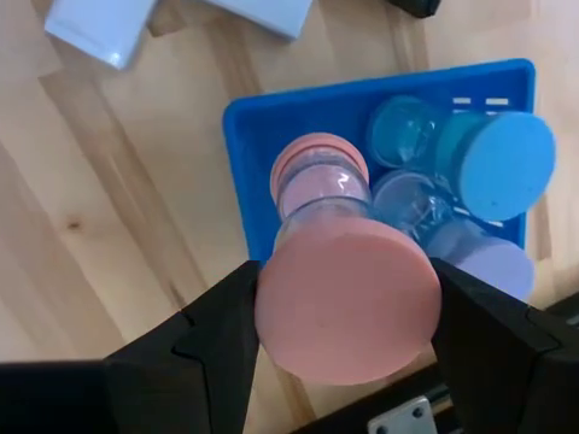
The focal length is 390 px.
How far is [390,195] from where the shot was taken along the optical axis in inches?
8.81

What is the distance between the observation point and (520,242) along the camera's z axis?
20.9cm

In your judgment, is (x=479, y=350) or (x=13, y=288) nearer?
(x=479, y=350)

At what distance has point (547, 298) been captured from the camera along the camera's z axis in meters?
0.309

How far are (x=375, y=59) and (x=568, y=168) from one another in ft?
0.566

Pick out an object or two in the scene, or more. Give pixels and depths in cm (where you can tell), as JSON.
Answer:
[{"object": "blue slotted bin", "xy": [255, 144]}, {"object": "pink sand timer", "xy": [343, 271], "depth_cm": 8.6}]

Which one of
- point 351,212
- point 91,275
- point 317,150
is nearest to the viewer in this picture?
point 351,212

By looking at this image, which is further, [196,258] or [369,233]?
[196,258]

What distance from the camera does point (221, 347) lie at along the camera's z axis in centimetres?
6.9

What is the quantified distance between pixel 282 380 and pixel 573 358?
0.813 ft

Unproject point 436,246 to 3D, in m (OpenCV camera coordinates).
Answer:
(0.064, 0.013, 0.169)

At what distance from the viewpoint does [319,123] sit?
0.724 ft

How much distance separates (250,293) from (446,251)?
102mm

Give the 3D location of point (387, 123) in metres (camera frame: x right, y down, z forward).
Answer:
(0.054, -0.051, 0.212)

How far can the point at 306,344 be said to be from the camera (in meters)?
0.092

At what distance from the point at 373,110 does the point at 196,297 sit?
0.507ft

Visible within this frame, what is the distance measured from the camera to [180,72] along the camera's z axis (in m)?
0.205

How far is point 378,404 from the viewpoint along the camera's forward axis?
28.9 cm
